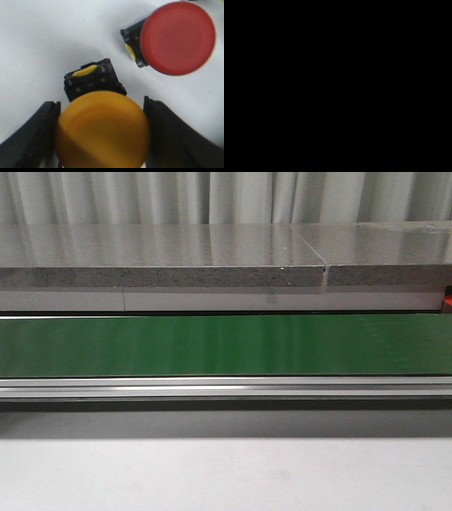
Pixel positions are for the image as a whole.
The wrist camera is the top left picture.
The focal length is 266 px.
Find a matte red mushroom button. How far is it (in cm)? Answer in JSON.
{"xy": [176, 37], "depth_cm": 13.3}
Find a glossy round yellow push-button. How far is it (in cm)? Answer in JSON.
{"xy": [101, 143], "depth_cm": 10.6}
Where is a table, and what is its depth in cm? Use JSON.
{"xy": [36, 21], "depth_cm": 20.2}
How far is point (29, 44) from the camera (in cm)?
20.3
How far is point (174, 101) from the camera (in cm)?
21.6
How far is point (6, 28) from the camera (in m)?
0.201
